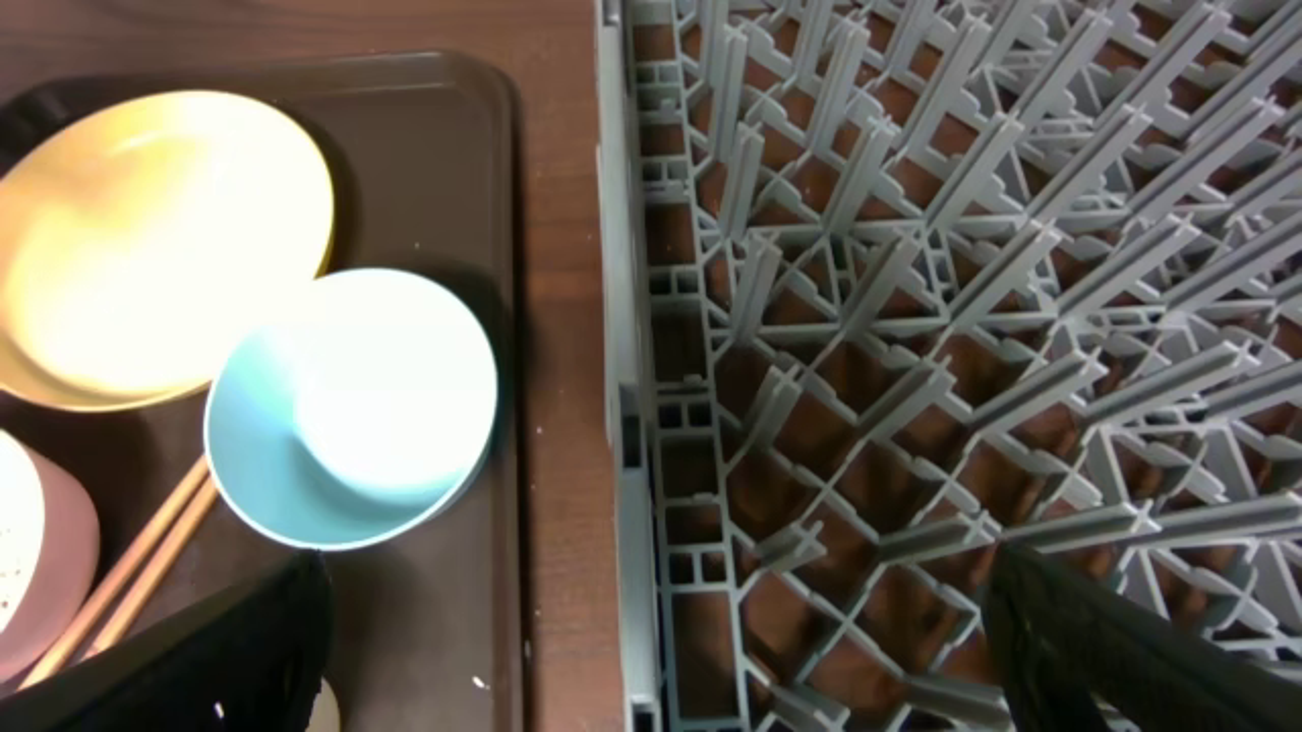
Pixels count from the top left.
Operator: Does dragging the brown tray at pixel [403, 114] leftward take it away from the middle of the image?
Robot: Yes.
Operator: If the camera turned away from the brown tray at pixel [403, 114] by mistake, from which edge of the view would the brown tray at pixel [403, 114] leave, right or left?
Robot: Left.
